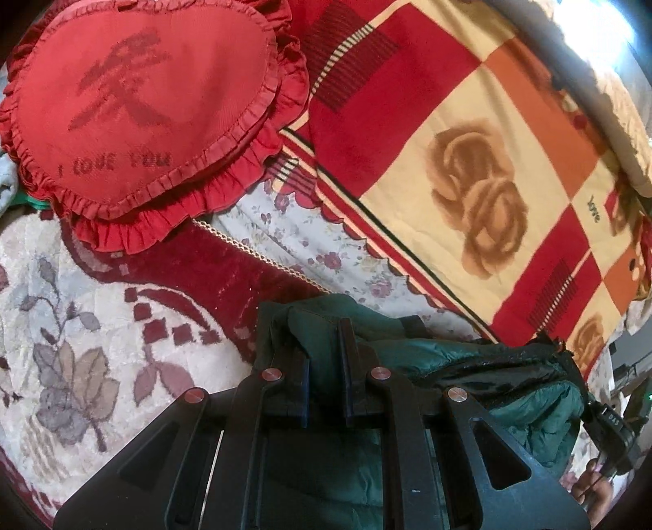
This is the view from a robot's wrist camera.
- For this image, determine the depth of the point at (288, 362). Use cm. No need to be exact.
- 9 cm
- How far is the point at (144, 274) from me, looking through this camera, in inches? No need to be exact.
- 9 in
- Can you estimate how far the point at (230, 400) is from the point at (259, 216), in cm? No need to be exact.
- 26 cm
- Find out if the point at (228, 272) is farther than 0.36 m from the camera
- nope
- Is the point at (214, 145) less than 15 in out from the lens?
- yep
